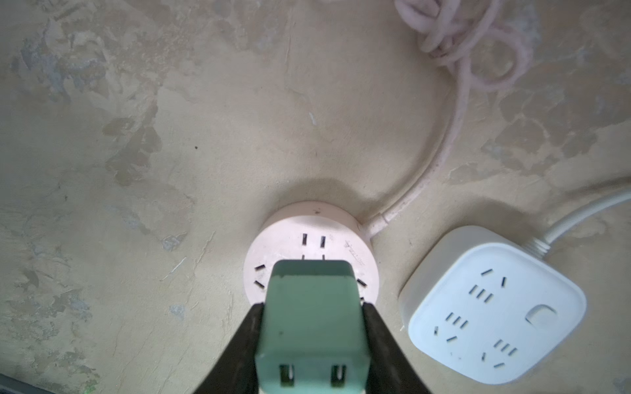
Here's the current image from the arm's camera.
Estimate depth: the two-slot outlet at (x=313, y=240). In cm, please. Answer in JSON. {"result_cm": 15.2}
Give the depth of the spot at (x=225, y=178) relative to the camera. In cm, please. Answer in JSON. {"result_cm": 17.7}
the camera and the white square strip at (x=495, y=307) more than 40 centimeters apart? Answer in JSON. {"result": false}
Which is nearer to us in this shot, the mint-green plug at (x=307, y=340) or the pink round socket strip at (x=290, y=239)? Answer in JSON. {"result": "mint-green plug"}
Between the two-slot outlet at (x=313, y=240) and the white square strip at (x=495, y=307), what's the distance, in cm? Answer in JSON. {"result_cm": 13.2}
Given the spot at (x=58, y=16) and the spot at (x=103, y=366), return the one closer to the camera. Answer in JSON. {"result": "spot at (x=58, y=16)"}
